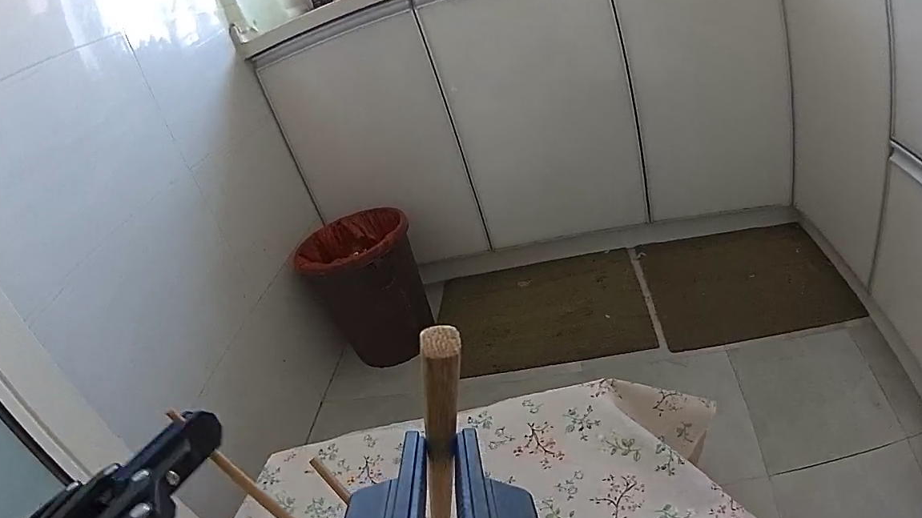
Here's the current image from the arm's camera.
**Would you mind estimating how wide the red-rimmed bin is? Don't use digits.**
Twenty-two centimetres

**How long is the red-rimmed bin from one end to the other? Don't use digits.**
Thirty-six centimetres

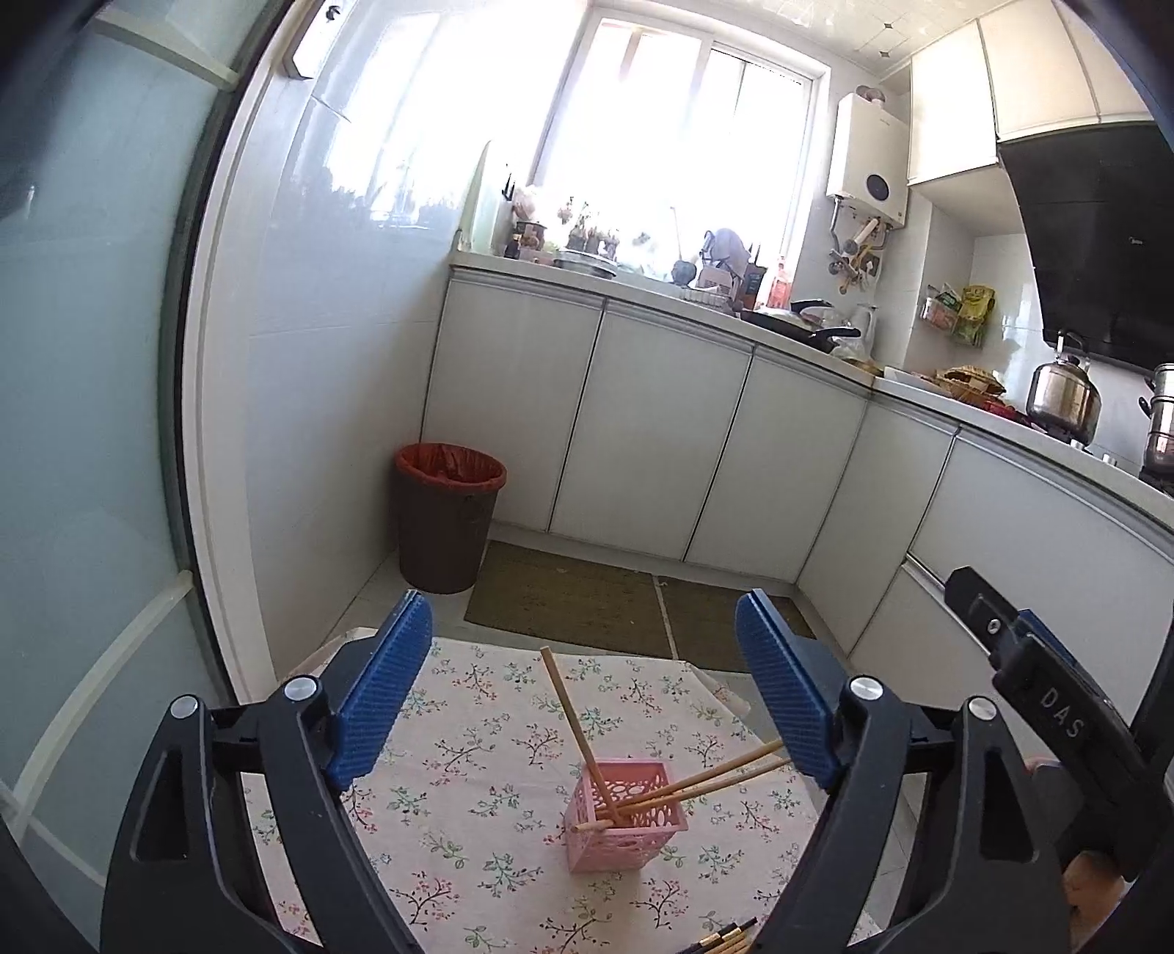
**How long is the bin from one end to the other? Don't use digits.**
Thirty-seven centimetres

